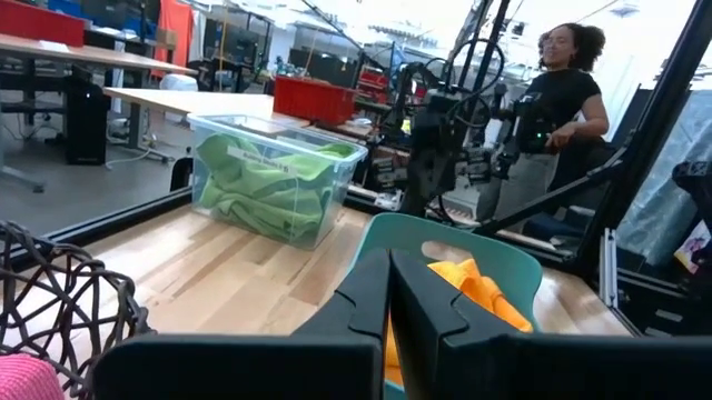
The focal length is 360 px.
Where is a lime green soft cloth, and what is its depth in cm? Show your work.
Location: (268, 198)
Edge pixels: (210, 176), (327, 205)
Size in the image = sqrt((327 - 210)^2 + (205 - 176)^2) = 121 px
Real size ≈ 18.8 cm
Depth = focal length * real size / size in the image = 360 * 18.8 / 121 = 55.9 cm
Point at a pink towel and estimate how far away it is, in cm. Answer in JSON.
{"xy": [28, 376], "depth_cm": 14.5}
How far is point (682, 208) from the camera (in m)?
2.740
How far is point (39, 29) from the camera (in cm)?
241.3
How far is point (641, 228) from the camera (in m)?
2.961
